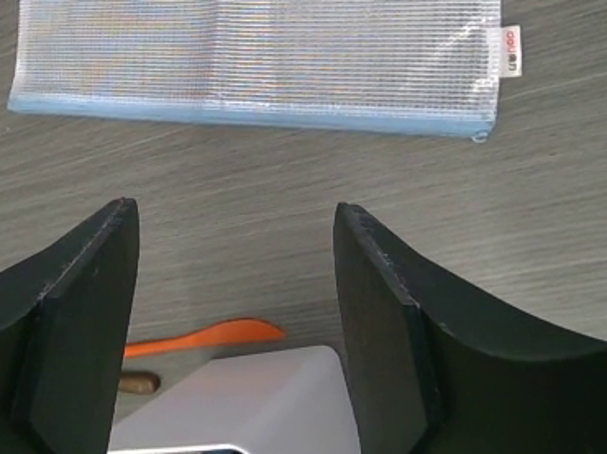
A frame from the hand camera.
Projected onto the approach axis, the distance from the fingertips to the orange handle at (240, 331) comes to 8 centimeters.
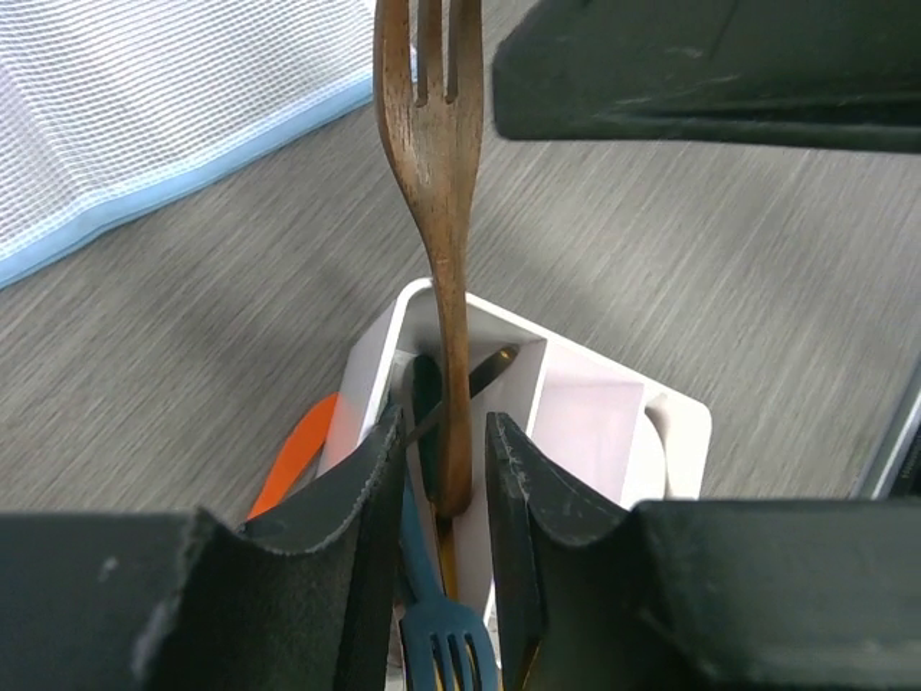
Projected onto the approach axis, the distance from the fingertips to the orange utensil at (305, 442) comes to 5 centimeters.
